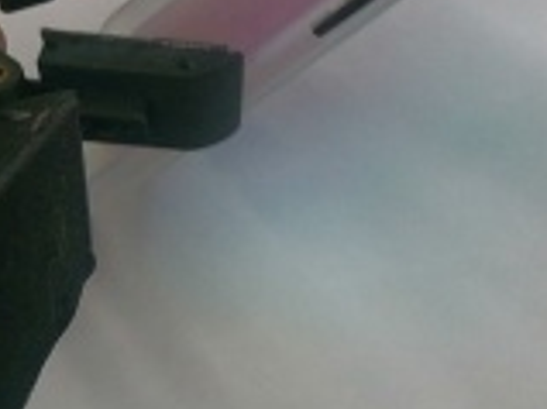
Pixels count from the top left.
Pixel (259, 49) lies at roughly 16.0 cm from the camera.
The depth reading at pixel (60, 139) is 9.3 cm.
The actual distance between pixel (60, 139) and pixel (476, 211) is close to 14.4 cm.
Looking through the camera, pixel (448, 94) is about 22.8 cm away.
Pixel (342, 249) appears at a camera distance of 22.4 cm.
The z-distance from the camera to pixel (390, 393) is 20.1 cm.
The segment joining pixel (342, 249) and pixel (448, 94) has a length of 5.8 cm.
